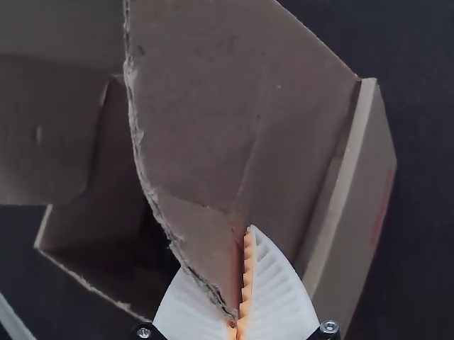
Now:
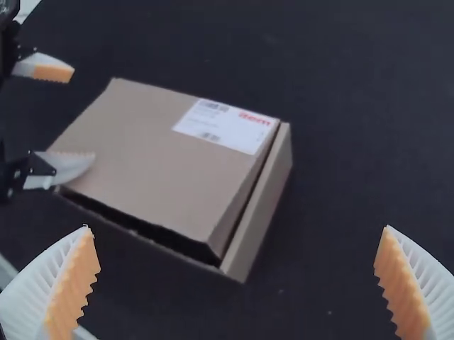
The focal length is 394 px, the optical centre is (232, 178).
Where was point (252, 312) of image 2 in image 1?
out of view
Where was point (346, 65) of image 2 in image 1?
[434, 11]
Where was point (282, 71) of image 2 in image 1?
[355, 33]
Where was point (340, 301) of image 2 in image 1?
out of view
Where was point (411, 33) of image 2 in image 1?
out of view
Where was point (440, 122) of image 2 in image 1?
out of view
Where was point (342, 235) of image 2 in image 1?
out of view
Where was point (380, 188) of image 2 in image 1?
out of view
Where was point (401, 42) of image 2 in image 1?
out of view
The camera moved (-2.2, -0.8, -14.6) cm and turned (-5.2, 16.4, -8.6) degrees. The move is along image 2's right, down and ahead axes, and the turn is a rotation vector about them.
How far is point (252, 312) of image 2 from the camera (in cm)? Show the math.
Same point in image 1: out of view, so can't triangulate
Depth by eye: about 34.3 cm
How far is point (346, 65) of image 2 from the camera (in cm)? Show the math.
Same point in image 1: (434, 11)
Lens distortion: too large to triangulate
Depth by eye: about 42.0 cm
